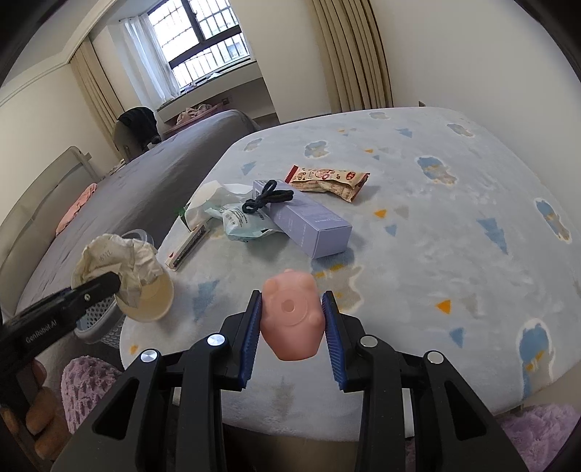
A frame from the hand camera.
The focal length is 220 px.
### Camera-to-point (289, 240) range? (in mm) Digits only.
263

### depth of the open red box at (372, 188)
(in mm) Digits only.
not visible

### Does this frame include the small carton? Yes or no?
yes

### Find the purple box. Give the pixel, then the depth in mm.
(309, 222), 205 millimetres

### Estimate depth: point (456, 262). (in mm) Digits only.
177

